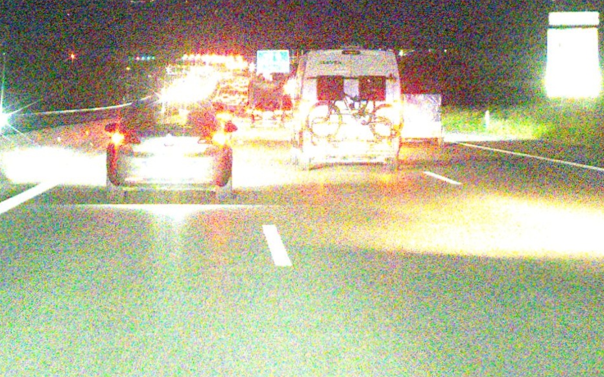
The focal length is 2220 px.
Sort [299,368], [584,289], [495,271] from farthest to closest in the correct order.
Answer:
[495,271] → [584,289] → [299,368]

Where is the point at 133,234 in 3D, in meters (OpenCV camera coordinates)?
(-1.85, 0.51, 24.32)

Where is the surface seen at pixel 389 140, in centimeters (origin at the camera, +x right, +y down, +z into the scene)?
(168, -91, 4265)

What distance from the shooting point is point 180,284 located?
18.3 metres

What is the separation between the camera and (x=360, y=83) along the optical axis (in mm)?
43068

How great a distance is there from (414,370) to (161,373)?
150cm

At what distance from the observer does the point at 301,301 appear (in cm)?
1680

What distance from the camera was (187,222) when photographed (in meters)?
26.8

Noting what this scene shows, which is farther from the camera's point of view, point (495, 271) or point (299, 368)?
point (495, 271)

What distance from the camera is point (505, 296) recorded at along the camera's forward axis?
1739 centimetres

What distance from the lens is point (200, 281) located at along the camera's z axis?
60.9 ft

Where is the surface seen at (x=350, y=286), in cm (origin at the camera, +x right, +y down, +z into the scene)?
(40, 80, 1825)

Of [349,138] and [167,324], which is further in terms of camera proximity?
[349,138]

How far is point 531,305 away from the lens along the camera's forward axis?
1666 cm

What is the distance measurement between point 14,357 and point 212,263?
7.22 metres

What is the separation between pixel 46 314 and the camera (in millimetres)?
15584

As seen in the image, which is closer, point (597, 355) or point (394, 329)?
point (597, 355)

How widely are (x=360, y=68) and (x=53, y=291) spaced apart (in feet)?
85.5

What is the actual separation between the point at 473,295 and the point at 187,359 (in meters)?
4.79

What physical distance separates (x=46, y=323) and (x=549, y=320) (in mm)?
3507

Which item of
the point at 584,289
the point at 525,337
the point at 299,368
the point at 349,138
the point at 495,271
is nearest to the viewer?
the point at 299,368

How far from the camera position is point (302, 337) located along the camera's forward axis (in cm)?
1430

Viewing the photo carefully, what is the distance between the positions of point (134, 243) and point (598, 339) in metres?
9.56
